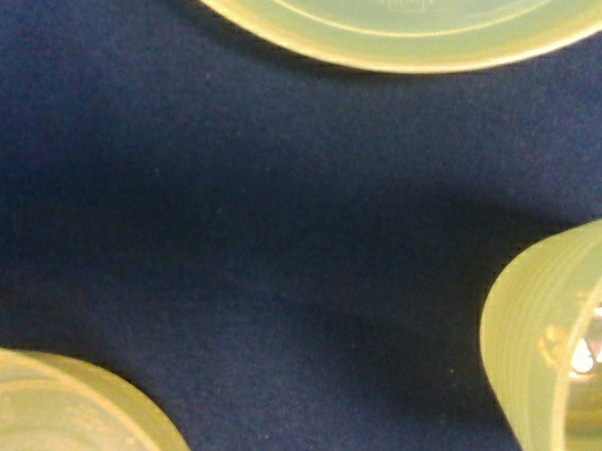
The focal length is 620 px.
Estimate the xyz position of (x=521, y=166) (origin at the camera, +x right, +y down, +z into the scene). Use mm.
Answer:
(61, -16, 172)

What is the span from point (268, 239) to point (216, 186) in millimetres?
21

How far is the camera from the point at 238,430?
175 millimetres

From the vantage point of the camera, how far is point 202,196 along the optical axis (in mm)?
176

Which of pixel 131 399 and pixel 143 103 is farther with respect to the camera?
pixel 143 103

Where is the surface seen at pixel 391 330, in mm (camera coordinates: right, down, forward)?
(25, 29, 174)

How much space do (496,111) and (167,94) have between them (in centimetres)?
9.2

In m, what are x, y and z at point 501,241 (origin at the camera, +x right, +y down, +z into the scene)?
(0.055, 0.005, 0.173)

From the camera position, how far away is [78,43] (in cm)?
17.8

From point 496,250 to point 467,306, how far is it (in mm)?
18

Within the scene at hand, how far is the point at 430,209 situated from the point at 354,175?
0.076 feet

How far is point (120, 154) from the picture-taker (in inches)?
6.97

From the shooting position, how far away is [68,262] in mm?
177

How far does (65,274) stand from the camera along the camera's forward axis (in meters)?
0.177

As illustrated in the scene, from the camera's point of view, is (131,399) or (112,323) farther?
(112,323)

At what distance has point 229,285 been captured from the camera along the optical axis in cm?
17.6

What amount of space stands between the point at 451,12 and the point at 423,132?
0.109 ft

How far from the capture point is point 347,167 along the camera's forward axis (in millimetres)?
174

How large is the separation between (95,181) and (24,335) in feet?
0.155

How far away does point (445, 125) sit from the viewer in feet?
0.569
